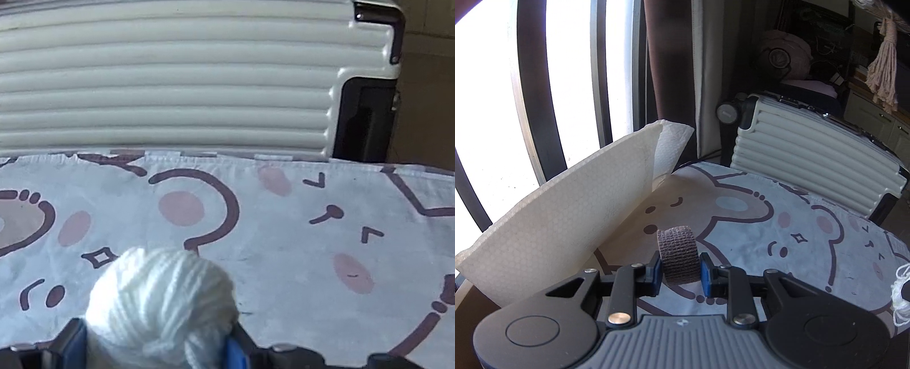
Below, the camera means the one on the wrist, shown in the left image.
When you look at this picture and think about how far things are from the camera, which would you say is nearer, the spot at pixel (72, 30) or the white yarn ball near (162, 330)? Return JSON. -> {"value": "white yarn ball near (162, 330)"}
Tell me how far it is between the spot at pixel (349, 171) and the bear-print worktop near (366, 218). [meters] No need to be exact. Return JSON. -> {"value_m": 0.07}
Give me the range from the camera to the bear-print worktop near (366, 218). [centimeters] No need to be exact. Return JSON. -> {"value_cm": 45}
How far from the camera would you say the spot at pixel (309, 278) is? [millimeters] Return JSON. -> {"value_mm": 390}
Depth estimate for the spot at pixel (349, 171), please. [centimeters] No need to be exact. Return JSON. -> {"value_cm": 49}
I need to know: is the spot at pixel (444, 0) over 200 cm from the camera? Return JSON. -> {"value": false}
